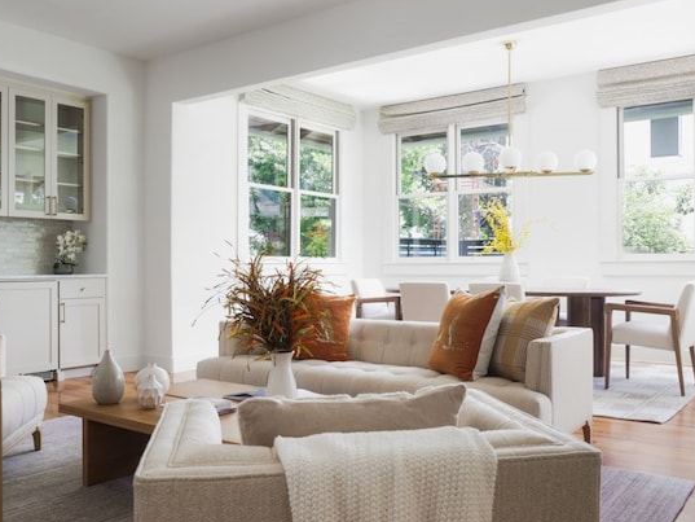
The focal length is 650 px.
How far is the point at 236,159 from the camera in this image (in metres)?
6.26

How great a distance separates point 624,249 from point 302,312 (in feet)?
16.1

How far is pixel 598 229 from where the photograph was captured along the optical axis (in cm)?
634

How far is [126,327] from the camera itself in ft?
18.8

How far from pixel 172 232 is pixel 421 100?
11.2 ft

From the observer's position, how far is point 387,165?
785 centimetres

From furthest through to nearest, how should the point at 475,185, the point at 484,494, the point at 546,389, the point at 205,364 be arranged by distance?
the point at 475,185
the point at 205,364
the point at 546,389
the point at 484,494

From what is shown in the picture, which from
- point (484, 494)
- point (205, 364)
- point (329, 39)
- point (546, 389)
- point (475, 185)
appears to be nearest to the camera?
point (484, 494)

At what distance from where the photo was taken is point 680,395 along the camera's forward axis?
4.52 meters

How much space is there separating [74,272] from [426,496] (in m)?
5.25

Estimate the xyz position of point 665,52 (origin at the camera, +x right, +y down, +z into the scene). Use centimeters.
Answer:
(288, -188, 581)

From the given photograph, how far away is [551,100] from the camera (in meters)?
6.61

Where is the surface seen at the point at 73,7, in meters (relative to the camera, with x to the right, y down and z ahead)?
(-1.95, -1.80, 4.62)

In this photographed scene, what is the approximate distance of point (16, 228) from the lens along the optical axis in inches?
212

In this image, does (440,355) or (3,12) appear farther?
(3,12)

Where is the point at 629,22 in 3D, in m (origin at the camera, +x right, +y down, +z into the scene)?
(2.20, -1.86, 5.02)

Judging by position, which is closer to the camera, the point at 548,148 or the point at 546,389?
the point at 546,389

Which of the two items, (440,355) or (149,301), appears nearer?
(440,355)

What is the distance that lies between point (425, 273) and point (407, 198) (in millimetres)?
969

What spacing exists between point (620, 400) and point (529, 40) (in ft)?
9.89

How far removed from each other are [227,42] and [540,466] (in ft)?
16.1

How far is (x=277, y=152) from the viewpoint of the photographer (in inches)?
270

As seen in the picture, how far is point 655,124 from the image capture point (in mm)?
6167
